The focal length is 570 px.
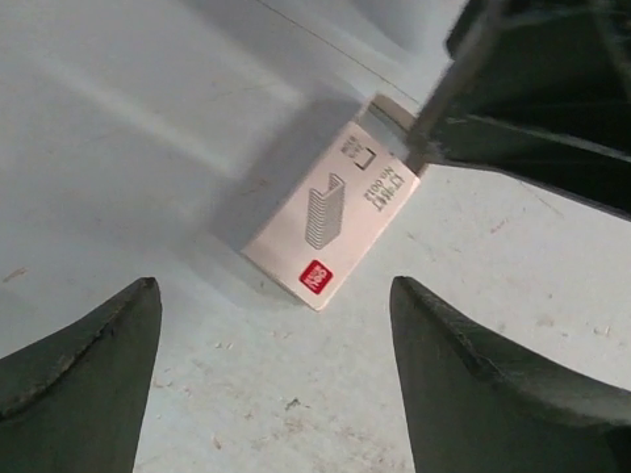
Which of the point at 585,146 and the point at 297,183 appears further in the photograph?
the point at 297,183

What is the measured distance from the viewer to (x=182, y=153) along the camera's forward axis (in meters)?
0.184

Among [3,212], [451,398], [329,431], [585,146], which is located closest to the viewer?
[451,398]

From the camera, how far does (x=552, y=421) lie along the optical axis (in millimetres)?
63

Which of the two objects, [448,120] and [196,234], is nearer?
[448,120]

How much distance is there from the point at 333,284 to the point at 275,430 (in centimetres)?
5.4

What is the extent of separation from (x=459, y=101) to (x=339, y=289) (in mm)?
80

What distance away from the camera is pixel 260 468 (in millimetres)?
187

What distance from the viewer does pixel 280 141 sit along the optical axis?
191mm

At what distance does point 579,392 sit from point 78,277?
14.9 centimetres

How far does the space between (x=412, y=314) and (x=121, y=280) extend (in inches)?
3.91

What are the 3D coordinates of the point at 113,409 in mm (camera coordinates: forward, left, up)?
(105, 38, -32)

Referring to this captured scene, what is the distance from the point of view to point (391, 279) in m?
0.198

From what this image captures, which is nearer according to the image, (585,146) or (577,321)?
(585,146)

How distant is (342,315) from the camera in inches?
7.65

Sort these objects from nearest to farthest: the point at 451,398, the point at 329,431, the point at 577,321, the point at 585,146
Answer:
the point at 451,398 → the point at 585,146 → the point at 329,431 → the point at 577,321

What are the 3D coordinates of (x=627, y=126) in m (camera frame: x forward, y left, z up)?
(0.119, -0.064, 0.023)

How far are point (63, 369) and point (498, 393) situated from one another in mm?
63

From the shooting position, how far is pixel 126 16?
0.594 ft

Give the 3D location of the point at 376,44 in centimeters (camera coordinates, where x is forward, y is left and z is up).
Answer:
(19.9, -2.1, 6.8)

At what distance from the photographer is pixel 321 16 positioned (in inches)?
7.69

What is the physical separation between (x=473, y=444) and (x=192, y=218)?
12.2 centimetres

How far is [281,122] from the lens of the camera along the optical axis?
19.1 centimetres
